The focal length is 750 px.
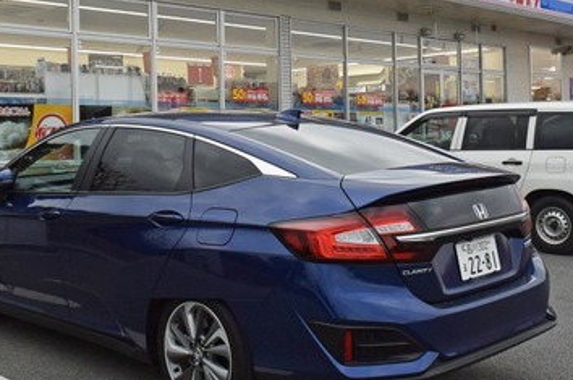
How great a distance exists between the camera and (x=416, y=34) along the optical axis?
57.9 feet

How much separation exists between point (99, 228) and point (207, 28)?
382 inches

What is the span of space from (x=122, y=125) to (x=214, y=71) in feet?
30.0

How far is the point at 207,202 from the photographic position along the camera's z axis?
378 cm

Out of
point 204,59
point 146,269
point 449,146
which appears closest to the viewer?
point 146,269

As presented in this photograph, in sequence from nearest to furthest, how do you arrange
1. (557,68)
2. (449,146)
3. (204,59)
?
(449,146), (204,59), (557,68)

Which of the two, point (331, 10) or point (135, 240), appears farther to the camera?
point (331, 10)

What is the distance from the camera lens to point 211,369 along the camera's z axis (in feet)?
12.2

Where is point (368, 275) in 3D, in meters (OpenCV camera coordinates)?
(0.36, 0.37, 3.32)

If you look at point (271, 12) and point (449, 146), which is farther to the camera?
point (271, 12)

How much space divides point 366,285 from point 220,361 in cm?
89

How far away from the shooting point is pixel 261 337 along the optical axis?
11.3 ft

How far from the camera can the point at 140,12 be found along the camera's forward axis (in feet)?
40.4

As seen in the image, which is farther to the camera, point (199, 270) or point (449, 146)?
point (449, 146)

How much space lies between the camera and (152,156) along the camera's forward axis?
4.24 m

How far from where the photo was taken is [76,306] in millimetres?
4393

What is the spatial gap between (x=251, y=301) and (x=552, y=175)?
18.7 ft

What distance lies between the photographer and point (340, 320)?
3.26 m

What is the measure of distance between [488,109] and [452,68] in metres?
10.0

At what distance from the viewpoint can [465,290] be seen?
3.56 metres

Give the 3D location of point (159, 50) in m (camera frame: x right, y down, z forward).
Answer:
(-2.16, -2.37, 12.51)

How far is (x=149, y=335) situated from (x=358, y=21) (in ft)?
43.3

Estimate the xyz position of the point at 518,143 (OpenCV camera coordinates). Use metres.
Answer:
(2.67, -0.54, 8.60)
